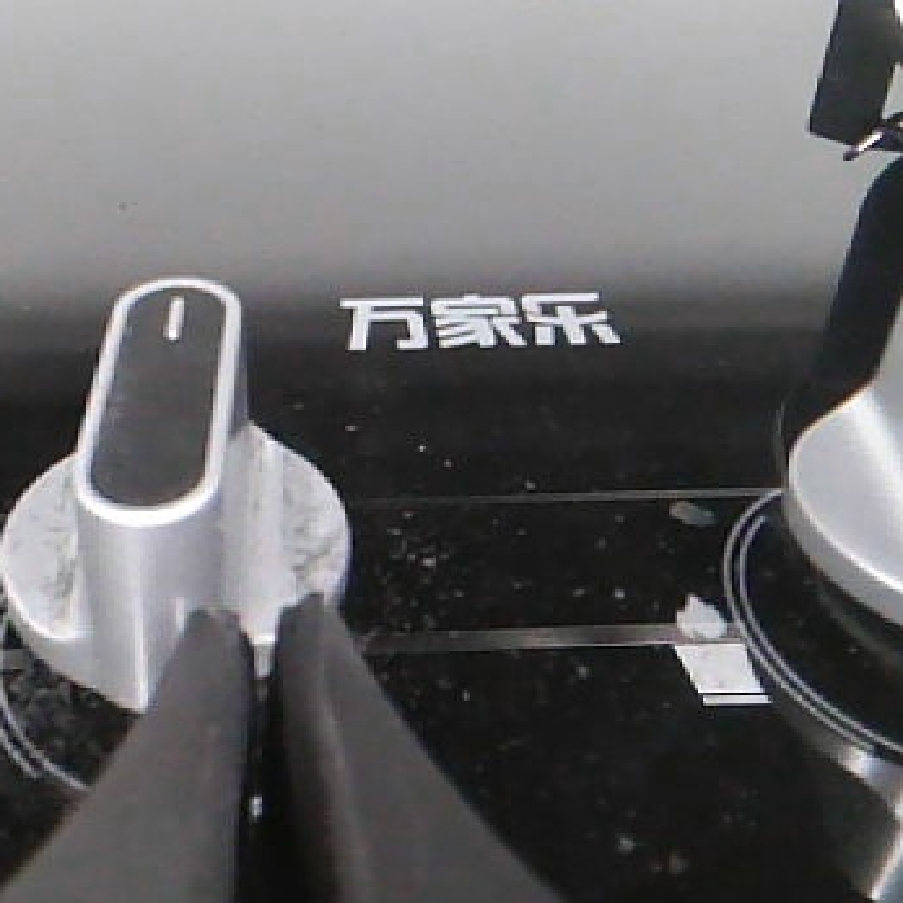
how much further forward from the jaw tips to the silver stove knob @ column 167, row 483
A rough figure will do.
20 mm
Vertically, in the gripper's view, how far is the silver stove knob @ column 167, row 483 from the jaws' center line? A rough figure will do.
up 12 mm
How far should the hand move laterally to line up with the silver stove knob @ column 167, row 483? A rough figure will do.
left 9 mm
